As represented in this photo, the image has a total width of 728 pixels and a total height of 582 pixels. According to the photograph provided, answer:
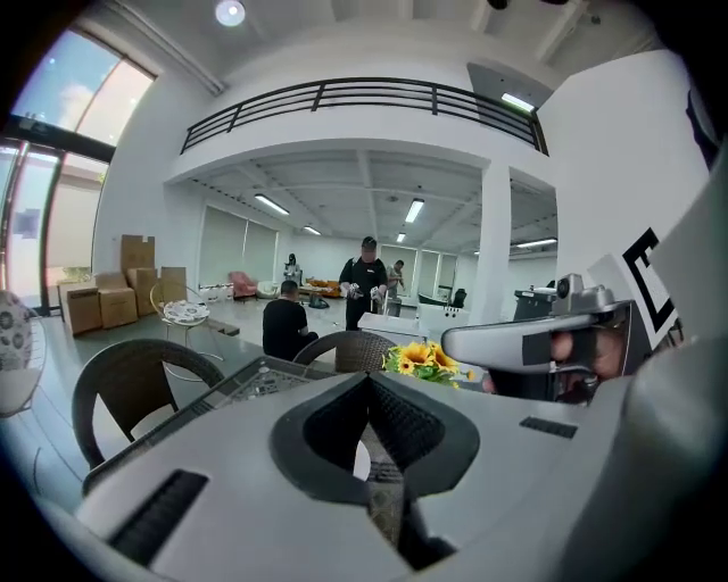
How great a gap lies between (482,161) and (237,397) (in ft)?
7.959

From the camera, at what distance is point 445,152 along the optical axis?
136.5 cm

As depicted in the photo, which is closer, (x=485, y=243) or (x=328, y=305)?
(x=485, y=243)

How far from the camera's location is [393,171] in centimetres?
223.1

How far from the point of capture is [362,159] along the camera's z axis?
1838 millimetres

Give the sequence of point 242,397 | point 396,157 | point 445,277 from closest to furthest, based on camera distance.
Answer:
point 242,397, point 396,157, point 445,277

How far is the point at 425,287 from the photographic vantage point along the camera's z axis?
5.026 m

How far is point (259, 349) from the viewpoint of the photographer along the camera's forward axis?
159.9 centimetres

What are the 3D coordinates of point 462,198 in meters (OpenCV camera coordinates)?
(1.724, -1.616, 2.609)

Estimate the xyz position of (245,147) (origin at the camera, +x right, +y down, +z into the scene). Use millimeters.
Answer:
(-1464, -1734, 1474)

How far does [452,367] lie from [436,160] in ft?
8.124

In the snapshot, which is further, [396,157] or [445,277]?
[445,277]

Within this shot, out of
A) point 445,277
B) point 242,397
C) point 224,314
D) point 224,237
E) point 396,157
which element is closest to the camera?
point 242,397

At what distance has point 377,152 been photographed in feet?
6.175

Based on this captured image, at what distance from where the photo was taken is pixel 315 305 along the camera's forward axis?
4654 mm

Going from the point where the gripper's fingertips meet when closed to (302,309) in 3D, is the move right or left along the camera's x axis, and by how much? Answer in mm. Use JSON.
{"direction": "left", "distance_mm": 618}

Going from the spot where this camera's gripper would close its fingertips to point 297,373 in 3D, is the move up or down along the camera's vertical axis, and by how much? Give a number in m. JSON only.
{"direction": "down", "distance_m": 0.209}

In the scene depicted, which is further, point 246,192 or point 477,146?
point 246,192

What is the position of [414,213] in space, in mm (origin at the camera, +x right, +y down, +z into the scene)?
(927, -1431, 3010)

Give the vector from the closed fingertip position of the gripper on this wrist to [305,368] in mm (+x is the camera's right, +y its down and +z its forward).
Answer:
(-199, 203, 393)

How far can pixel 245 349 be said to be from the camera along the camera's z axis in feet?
5.014

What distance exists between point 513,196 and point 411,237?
3.120m

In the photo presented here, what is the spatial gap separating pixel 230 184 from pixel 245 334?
3045mm

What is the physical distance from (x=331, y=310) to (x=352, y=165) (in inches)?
135.04

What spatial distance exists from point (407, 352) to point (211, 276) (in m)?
4.898

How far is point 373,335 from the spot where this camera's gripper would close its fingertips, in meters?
0.757

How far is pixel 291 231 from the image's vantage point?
17.744 feet
